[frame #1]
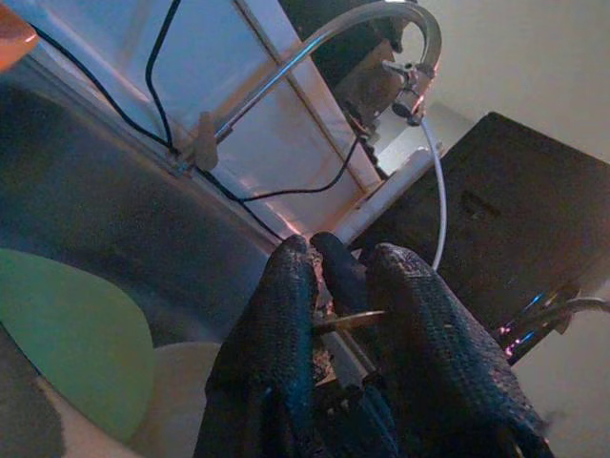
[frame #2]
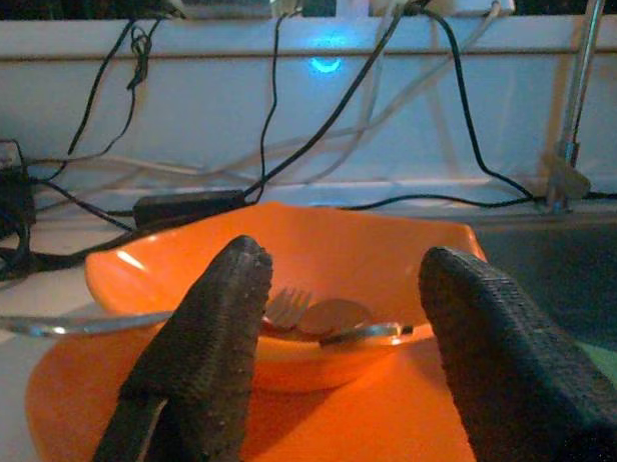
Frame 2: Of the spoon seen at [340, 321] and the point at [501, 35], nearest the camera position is the spoon seen at [340, 321].
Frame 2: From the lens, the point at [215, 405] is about 2.4 inches away.
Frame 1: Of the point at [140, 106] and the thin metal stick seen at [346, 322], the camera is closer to the thin metal stick seen at [346, 322].
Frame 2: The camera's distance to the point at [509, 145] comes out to 21.7 inches.
